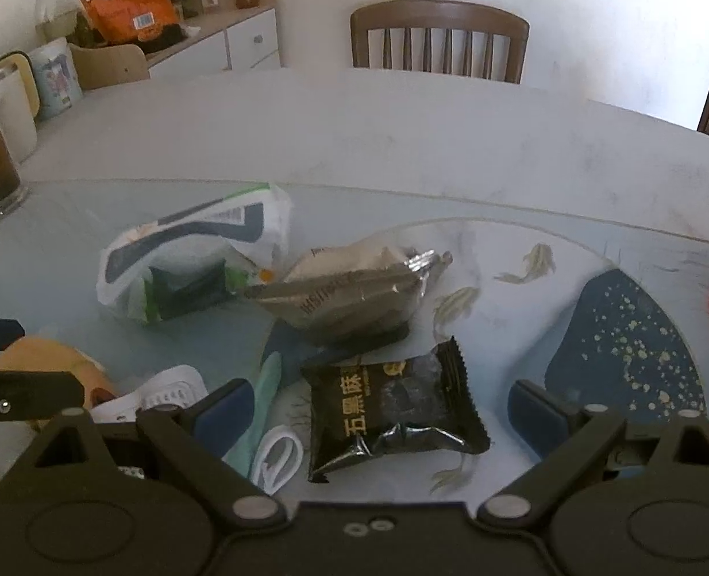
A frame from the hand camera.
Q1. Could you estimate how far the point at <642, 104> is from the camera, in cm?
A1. Around 95.1 centimetres.

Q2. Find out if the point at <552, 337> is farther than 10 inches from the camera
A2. No.

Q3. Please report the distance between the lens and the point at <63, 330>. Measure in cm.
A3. Around 23.3 centimetres.

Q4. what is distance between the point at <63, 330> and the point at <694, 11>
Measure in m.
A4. Around 1.430 metres.

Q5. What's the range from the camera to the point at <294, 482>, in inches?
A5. Around 6.6 inches.

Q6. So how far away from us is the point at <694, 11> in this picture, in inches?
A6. Around 27.3 inches.

